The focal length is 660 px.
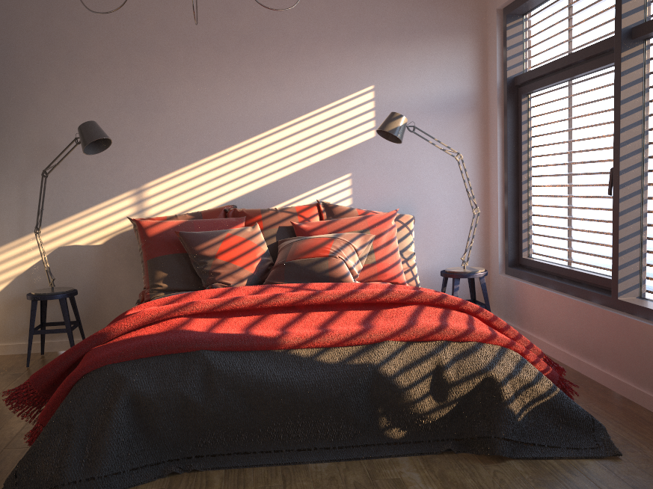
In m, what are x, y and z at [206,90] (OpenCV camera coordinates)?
(-0.87, -1.12, 4.86)

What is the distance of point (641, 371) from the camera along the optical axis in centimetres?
325

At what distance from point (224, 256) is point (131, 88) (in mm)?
1574

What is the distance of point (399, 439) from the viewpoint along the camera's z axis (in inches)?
110

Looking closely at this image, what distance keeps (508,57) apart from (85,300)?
11.7 ft

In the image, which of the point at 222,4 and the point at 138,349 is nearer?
the point at 138,349

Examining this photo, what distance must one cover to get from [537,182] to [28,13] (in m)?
3.76

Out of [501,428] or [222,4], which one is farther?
[222,4]

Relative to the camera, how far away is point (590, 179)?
400 centimetres

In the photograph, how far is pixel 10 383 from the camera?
13.3 ft

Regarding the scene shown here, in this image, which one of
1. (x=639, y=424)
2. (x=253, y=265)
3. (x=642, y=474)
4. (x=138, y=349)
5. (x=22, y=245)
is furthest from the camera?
(x=22, y=245)

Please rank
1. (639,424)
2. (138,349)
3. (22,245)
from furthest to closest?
(22,245), (639,424), (138,349)

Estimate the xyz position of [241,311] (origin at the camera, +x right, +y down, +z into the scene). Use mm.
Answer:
(-401, 315, 3095)

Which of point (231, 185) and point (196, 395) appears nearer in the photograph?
point (196, 395)

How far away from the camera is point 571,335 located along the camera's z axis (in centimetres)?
394

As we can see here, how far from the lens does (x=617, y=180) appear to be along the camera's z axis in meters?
3.49

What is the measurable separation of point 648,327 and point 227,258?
2378 millimetres

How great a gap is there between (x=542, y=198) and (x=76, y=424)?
340 centimetres

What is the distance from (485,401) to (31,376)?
199 cm

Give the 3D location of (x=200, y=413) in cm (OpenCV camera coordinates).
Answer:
(-51, 69, 266)

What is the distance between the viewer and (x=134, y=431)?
2.62 m

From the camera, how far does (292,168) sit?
498 cm

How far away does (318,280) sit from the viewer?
12.9 ft
